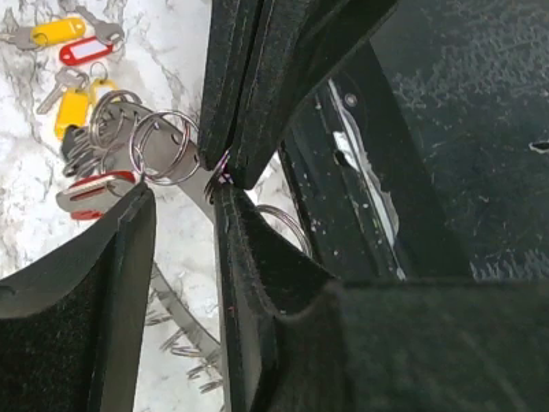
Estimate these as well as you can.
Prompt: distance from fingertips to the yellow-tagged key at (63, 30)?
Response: About 368 mm

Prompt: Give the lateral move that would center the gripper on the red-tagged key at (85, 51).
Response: 100 mm to the left

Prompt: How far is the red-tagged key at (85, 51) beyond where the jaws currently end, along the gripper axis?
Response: About 275 mm

